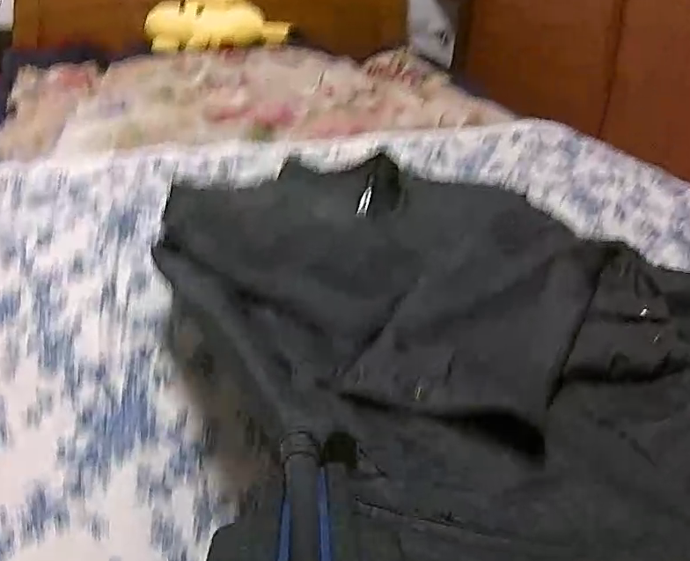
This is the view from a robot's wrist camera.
Input: What is the direct line distance between the pink floral quilt at (232, 97) and the surface at (554, 411) (centimeters)? Don't use digits.
Output: One hundred eleven centimetres.
Input: Need to know if the pink floral quilt at (232, 97) is further from the camera than the surface at (662, 309).
Output: Yes.
Input: Depth estimate for the surface at (158, 399), please. Answer in centimeters. Don't use digits.
Output: Thirty-four centimetres.
